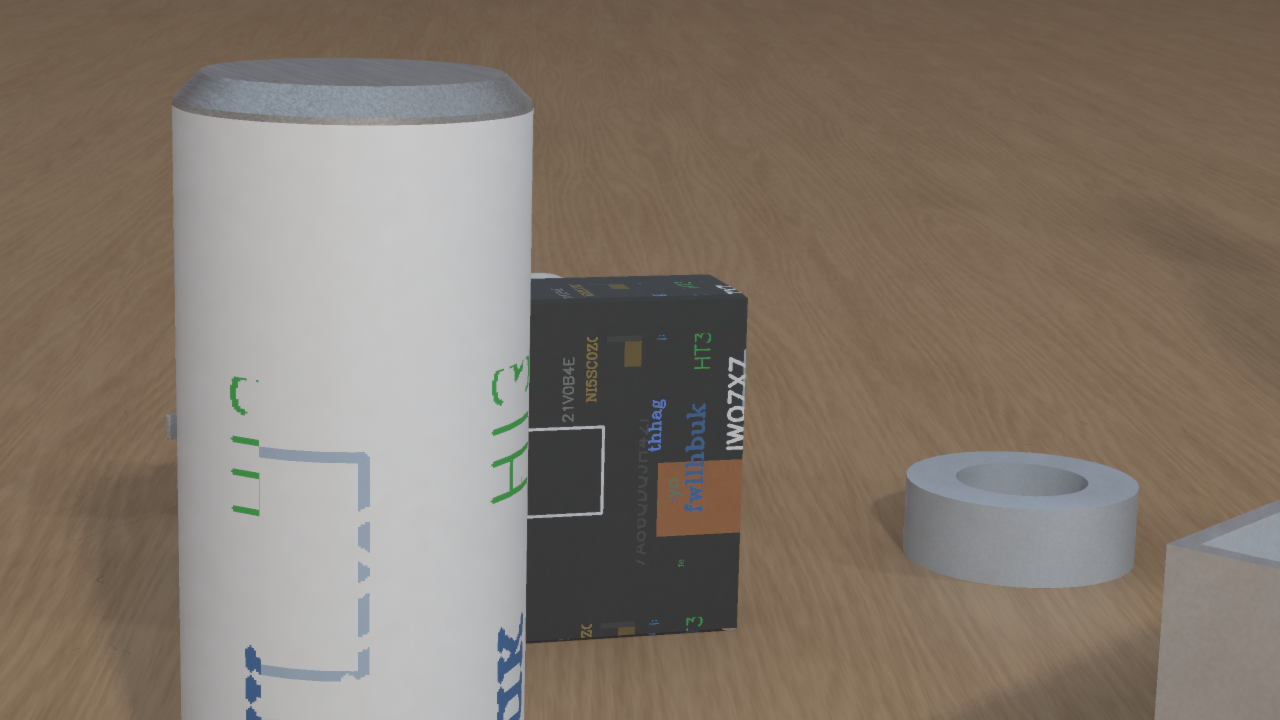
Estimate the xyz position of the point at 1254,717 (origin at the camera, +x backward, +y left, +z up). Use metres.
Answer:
(-0.339, -0.085, -0.049)

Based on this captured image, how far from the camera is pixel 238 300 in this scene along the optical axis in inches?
13.62

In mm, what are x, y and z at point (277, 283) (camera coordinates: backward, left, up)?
(-343, 51, 11)

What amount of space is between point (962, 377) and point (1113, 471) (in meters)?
0.197

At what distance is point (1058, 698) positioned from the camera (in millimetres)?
498

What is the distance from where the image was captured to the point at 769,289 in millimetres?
954

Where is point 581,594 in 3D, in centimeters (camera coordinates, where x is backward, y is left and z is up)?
(-52.4, 1.3, -5.0)

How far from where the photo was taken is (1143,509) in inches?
25.38

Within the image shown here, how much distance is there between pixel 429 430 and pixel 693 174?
3.091ft

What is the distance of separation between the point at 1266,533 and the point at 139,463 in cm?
38.2

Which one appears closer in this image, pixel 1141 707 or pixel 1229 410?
pixel 1141 707

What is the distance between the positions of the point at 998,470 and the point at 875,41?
64.52 inches

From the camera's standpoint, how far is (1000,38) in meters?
2.288

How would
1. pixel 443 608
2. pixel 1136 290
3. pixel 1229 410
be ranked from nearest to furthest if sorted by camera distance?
pixel 443 608
pixel 1229 410
pixel 1136 290

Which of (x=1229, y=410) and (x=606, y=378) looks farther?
(x=1229, y=410)

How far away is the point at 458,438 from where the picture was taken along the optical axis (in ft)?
1.157

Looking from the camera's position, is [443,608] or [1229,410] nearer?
[443,608]

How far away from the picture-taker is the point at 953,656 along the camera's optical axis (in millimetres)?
523

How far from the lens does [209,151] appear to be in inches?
13.58

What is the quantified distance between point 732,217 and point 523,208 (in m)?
0.782

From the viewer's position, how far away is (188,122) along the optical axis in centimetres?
34.8

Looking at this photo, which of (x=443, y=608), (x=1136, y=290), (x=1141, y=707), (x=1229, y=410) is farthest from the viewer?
(x=1136, y=290)

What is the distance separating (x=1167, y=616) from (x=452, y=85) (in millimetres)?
126
